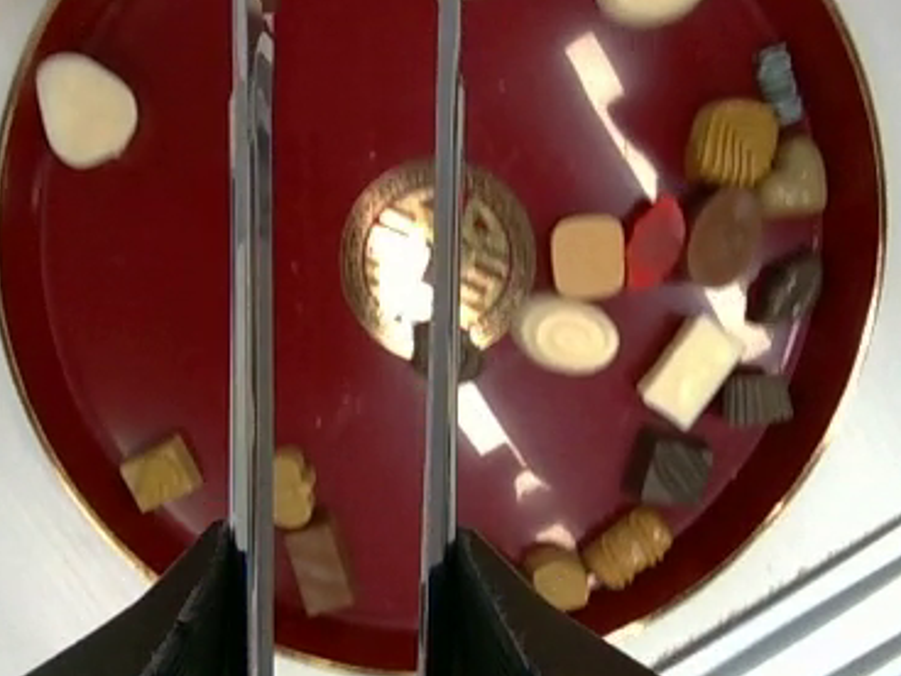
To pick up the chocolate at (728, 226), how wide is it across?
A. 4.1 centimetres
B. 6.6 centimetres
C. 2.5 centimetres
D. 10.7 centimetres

C

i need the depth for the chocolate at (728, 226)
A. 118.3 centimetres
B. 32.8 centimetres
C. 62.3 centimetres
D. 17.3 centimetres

B

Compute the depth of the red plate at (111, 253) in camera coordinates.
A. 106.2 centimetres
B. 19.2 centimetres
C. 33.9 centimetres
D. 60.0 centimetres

C

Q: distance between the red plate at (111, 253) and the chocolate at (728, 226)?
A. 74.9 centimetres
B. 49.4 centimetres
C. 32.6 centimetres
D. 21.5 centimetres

D

